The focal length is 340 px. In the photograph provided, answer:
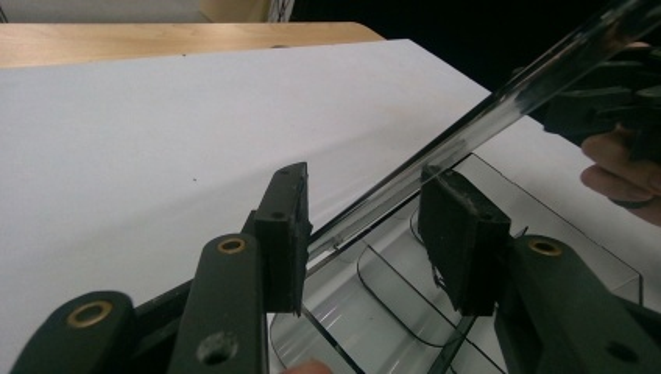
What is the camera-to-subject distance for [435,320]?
0.183 m

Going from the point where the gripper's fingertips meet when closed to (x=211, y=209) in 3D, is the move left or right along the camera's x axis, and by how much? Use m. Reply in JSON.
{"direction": "left", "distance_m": 0.076}

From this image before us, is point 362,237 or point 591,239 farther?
point 591,239

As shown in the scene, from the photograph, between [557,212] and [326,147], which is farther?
[557,212]

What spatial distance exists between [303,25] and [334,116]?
266mm

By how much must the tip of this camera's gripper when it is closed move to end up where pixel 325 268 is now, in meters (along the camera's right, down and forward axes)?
(-0.013, 0.037, 0.071)

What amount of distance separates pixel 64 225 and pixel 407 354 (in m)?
0.172

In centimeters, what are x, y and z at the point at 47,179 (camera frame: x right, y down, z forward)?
(-14.1, -0.4, 16.7)

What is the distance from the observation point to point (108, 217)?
0.538ft

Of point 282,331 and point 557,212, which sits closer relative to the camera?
point 282,331

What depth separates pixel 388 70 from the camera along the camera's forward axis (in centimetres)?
43.3

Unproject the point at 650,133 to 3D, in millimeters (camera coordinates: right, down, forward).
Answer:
(206, -35, 216)

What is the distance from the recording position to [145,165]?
0.194m

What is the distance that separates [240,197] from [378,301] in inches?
3.86

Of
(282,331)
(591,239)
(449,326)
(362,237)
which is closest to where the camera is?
(282,331)

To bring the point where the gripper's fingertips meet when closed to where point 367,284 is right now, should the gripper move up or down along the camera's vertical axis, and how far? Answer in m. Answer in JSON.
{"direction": "down", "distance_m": 0.046}

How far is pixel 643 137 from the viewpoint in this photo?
21.9cm

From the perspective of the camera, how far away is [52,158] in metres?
0.177

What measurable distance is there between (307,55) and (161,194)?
0.260m

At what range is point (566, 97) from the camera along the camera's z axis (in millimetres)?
198

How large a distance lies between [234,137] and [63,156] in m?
0.097

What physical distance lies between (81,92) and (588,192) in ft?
1.570

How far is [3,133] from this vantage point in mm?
178

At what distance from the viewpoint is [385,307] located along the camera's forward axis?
7.03 inches

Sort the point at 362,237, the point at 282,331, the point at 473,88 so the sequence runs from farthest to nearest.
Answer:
the point at 473,88, the point at 362,237, the point at 282,331

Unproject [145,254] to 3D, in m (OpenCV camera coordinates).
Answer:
(-0.086, 0.031, 0.157)

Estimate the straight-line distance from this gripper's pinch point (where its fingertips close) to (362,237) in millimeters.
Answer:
99
